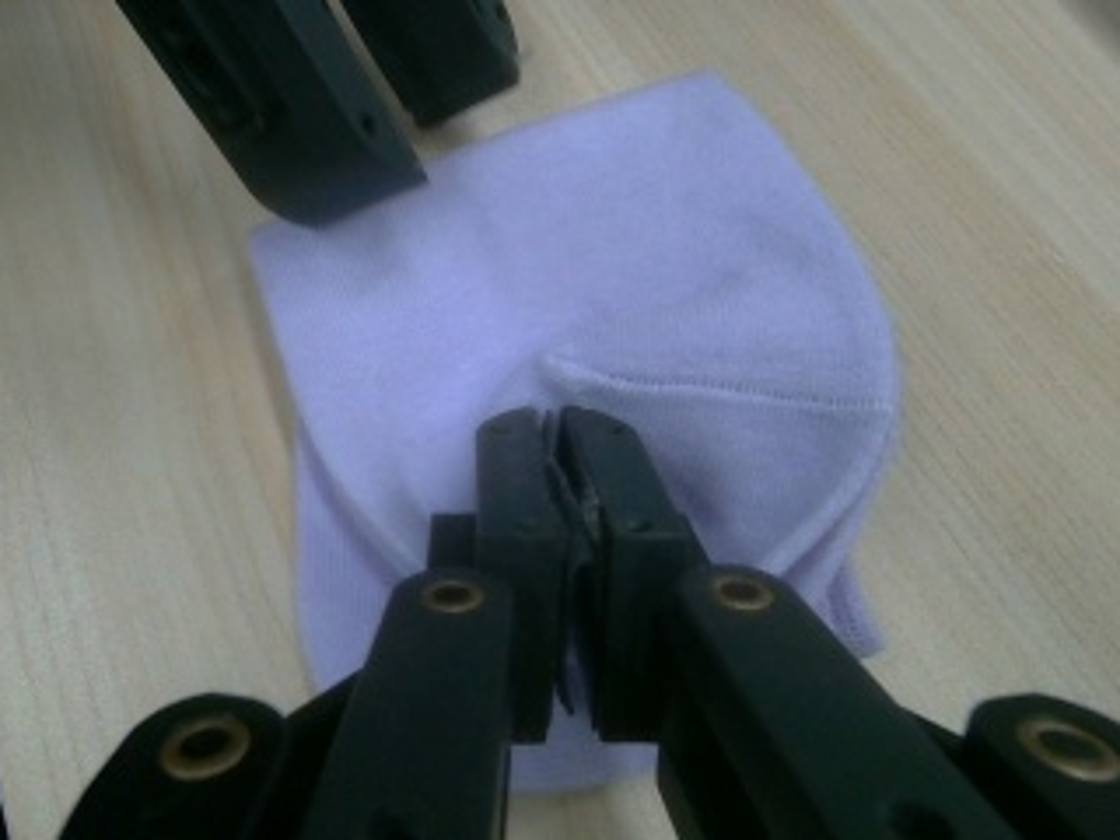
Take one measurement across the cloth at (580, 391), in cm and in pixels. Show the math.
Actual span ≈ 7.8 cm
Opposite edges: (300, 428), (893, 351)
Apparent span = sqrt((893 - 300)^2 + (428 - 351)^2) = 598 px
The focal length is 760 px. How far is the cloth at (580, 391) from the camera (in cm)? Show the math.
Depth = focal length * actual span / apparent span = 760 * 7.8 / 598 = 9.9 cm
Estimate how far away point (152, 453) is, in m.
0.13
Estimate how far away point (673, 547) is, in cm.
6.7
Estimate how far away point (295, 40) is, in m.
0.09
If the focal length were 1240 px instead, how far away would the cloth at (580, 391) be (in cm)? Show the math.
Depth = focal length * actual span / apparent span = 1240 * 7.8 / 598 = 16.2 cm
